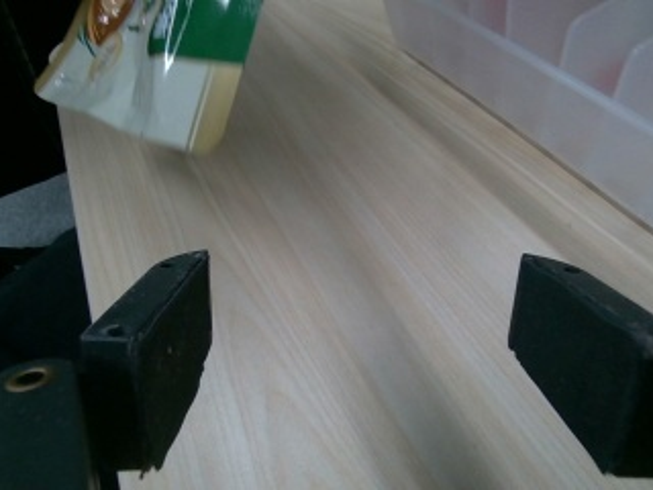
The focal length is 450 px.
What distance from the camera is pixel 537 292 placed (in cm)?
9.0

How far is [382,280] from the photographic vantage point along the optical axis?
187mm

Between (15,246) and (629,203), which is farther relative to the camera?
(15,246)

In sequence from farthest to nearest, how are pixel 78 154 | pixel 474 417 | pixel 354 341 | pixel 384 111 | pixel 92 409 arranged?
pixel 78 154 > pixel 384 111 > pixel 354 341 > pixel 474 417 > pixel 92 409

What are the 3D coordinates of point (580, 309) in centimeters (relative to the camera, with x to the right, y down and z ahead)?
(4.4, 1.1, 7.7)

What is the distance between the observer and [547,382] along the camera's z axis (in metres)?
0.088

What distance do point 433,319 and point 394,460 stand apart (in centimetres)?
5.2

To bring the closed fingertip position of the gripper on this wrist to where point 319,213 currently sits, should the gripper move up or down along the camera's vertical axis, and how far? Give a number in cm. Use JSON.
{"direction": "up", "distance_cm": 2.2}

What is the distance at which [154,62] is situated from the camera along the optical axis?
0.162m

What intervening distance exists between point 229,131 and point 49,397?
238 millimetres

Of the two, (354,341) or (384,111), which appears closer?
(354,341)

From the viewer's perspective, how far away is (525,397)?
0.148 m

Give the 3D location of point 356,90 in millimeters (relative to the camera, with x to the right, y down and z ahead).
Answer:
(17, -91, 262)

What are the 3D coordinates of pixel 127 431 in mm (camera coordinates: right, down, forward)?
(-29, 27, 64)

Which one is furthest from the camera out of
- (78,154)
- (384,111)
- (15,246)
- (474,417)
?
(15,246)

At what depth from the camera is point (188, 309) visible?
0.267 feet

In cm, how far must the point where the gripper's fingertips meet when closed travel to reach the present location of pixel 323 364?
7.4

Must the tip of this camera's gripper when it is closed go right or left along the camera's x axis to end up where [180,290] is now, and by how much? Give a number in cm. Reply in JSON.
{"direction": "left", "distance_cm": 3.2}

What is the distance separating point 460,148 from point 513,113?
0.029 metres

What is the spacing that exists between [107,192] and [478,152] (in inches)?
8.71

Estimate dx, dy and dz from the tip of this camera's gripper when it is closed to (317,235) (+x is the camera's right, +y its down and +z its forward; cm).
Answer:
(-1.1, -1.1, 9.8)

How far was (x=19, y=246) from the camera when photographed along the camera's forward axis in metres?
1.183

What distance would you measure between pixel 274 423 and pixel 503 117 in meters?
0.167

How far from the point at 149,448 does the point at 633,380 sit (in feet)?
0.237

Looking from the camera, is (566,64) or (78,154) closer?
(566,64)

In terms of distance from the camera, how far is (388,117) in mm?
242

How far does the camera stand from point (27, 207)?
125.4 cm
